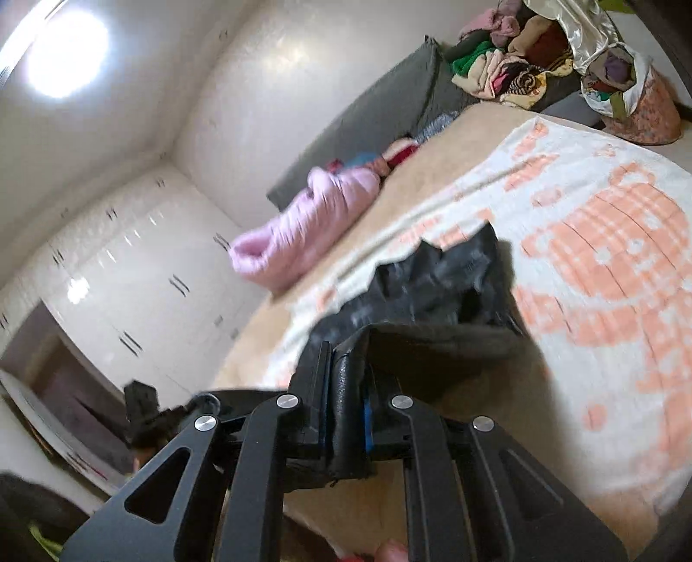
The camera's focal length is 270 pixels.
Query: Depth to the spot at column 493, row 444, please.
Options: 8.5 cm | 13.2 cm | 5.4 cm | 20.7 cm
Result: 5.4 cm
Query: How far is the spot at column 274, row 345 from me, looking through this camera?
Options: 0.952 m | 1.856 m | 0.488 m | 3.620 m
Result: 0.952 m
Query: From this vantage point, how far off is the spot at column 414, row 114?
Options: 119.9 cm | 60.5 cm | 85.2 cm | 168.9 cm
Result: 168.9 cm
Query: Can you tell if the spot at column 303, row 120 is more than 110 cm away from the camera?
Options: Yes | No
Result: Yes
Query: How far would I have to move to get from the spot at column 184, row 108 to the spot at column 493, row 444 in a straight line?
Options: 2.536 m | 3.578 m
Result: 3.578 m
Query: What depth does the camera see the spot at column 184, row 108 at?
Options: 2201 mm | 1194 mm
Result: 2201 mm
